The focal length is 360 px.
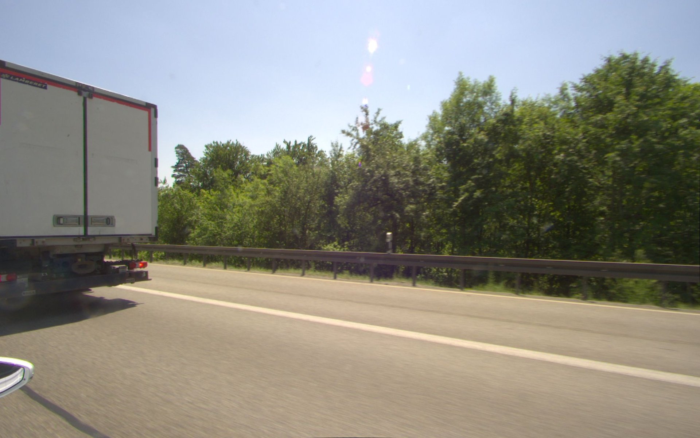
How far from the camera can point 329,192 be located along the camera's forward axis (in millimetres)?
22137

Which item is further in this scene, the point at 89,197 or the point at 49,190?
the point at 89,197

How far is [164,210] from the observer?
7270mm

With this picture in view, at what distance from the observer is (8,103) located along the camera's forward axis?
4.77 m

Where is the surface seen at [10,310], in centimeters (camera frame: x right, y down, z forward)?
(-614, 148, 648)

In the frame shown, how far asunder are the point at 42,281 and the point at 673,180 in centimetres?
1622

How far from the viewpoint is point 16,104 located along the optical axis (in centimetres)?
476

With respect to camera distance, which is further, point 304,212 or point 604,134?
point 304,212

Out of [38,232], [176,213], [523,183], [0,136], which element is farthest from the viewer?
[176,213]

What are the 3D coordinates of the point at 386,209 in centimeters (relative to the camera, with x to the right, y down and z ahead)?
(157, -68, 1553)

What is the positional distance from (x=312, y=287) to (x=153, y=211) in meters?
3.97

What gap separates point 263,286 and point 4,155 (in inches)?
217

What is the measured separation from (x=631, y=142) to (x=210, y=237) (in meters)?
24.1

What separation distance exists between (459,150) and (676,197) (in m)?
7.97

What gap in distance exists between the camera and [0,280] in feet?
22.4

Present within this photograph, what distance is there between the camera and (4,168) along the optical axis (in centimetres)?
520

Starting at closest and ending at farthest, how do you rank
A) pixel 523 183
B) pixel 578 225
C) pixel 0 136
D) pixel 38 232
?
1. pixel 0 136
2. pixel 38 232
3. pixel 578 225
4. pixel 523 183

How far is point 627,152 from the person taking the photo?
11876 millimetres

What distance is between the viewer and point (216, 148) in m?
57.6

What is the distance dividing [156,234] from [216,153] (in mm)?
54799

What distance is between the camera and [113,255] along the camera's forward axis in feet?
22.1

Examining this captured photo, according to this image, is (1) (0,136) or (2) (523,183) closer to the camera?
(1) (0,136)

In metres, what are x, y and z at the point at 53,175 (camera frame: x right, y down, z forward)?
(-4.76, -0.77, 5.74)
